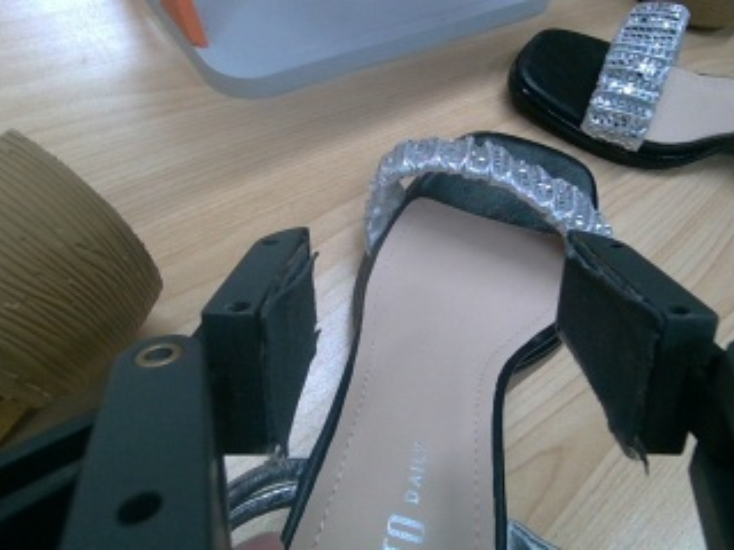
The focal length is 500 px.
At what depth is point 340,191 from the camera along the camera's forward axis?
0.726 feet

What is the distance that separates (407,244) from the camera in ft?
0.620

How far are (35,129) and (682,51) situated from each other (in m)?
0.380

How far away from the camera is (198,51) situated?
0.790 feet

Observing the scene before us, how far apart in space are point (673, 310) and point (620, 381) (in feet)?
0.054

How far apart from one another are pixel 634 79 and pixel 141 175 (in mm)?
232

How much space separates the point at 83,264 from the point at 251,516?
3.28 inches

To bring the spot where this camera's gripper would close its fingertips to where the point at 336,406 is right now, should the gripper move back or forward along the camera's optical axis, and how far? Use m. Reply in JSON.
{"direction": "forward", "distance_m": 0.030}

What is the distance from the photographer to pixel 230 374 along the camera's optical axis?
0.080m

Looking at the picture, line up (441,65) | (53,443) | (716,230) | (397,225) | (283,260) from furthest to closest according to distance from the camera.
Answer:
1. (441,65)
2. (716,230)
3. (397,225)
4. (283,260)
5. (53,443)

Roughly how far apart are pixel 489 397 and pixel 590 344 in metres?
0.060

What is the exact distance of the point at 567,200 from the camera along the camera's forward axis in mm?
177

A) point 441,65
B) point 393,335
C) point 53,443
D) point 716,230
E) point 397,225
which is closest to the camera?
point 53,443

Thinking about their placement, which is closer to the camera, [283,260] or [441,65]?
[283,260]

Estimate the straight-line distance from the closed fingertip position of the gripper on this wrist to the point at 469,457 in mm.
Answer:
60

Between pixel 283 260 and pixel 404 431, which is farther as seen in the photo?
pixel 404 431

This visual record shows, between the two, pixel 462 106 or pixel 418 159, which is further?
pixel 462 106

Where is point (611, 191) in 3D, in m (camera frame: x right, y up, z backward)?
(0.124, 0.043, -0.244)

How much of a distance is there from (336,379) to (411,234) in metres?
0.061

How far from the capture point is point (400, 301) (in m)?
0.172

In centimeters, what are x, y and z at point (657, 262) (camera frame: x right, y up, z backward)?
(13.6, 0.6, -22.3)

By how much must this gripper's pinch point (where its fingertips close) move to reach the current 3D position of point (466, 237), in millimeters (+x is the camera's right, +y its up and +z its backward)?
(27, 10, -89)

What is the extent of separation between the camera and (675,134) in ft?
0.806

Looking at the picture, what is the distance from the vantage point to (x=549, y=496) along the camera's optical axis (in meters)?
0.164

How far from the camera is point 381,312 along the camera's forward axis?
16.7 cm

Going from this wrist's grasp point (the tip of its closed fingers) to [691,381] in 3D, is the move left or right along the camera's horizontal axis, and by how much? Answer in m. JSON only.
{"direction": "right", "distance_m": 0.037}

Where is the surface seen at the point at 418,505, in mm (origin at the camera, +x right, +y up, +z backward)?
(13, -55, -118)
